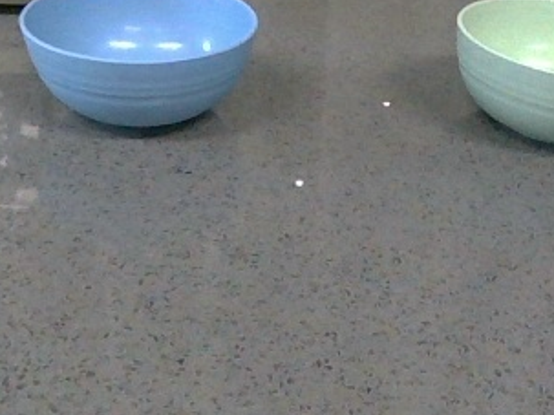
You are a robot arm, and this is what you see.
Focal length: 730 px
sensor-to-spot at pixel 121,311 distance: 28.6 centimetres.
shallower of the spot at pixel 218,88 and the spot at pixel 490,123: The spot at pixel 218,88.
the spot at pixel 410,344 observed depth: 28.6 centimetres.
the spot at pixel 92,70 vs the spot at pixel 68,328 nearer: The spot at pixel 68,328.
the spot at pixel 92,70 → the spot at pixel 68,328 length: 14.2 centimetres.
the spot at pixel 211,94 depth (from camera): 39.3 centimetres.
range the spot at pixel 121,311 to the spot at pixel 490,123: 27.2 centimetres.
